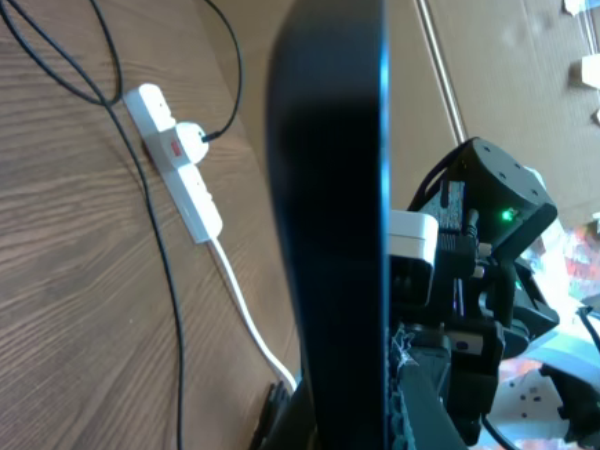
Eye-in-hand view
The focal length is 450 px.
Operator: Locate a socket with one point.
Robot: <175, 158>
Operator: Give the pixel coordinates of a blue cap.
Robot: No blue cap in view
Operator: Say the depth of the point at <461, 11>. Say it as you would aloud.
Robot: Eight hundred sixty-two millimetres
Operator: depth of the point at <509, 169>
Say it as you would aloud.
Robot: Two hundred fifty-nine millimetres
